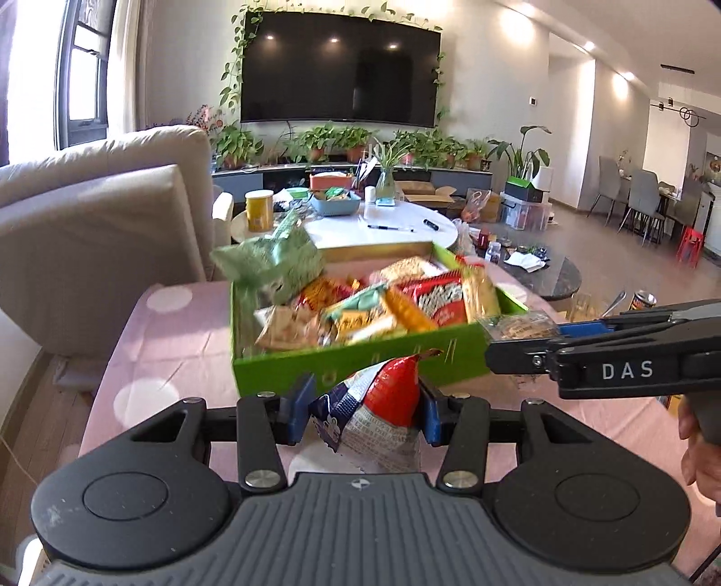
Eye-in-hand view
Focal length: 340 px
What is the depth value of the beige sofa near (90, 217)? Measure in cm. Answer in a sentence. Seen from the camera, the beige sofa near (90, 217) lies at a depth of 39.2 cm.
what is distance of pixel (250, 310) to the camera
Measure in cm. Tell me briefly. The photo places pixel (250, 310) at a depth of 32.4 cm.
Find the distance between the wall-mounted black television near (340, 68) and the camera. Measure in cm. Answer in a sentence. Along the camera's viewing axis, the wall-mounted black television near (340, 68) is 213.7 cm out.
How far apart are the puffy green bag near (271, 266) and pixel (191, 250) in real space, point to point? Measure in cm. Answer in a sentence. The distance from the puffy green bag near (271, 266) to pixel (191, 250) is 32.4 cm.
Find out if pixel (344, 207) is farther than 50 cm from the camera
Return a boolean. True
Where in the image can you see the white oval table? (383, 230)
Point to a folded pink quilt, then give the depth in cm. I don't see any folded pink quilt in this image.
